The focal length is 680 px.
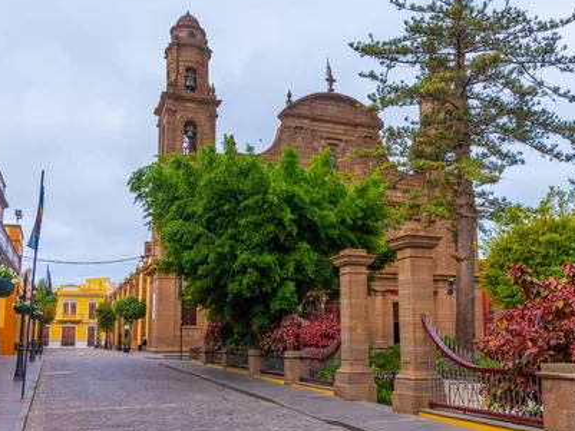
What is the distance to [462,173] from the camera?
19.6 meters

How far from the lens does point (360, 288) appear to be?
534 inches

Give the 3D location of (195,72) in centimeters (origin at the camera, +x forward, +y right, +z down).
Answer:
(4239, -569, -890)

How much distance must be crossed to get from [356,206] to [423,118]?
13.8 ft

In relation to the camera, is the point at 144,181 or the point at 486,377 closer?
the point at 486,377

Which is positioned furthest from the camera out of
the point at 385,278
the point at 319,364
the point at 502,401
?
the point at 385,278

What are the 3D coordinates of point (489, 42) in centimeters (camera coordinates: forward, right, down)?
(2034, 608, -522)

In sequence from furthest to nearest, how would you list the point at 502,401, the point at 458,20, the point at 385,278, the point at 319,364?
the point at 385,278, the point at 458,20, the point at 319,364, the point at 502,401

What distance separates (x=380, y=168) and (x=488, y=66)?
4.51 m

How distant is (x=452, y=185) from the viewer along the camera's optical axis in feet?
67.5

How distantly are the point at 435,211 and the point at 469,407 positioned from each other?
10.8 metres

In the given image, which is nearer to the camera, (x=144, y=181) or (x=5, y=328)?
(x=144, y=181)

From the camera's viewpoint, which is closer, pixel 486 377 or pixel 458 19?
pixel 486 377

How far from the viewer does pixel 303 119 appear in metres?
39.1

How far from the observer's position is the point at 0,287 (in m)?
9.46

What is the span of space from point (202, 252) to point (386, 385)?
5.91 m

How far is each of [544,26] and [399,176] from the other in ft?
21.0

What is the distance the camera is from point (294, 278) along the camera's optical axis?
18258 millimetres

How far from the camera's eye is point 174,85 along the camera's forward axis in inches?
1608

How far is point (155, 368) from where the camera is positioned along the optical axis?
83.6ft

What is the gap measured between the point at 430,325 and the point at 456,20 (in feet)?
39.4

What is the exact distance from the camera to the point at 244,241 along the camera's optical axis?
1790 cm

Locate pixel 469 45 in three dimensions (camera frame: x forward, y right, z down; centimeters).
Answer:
(2061, 555, -520)
